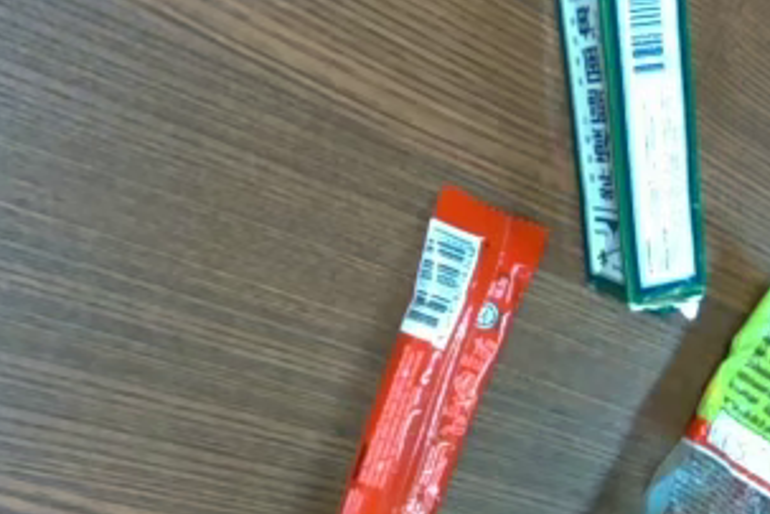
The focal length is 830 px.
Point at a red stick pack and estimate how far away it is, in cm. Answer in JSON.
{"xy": [484, 245], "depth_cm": 23.8}
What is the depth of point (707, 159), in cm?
26.6
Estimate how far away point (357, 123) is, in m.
0.223
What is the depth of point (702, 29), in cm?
25.8
